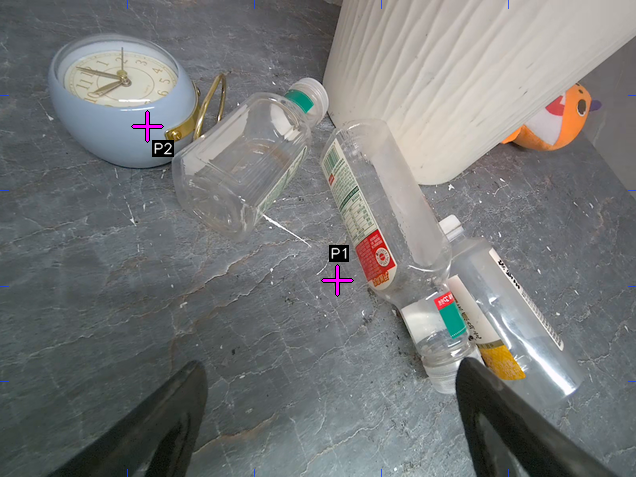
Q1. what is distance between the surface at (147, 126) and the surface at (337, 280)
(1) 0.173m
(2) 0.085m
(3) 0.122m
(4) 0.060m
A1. 1

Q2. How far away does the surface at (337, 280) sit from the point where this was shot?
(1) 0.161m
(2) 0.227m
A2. 2

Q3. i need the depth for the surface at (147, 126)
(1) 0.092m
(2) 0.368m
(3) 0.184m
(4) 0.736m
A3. 3

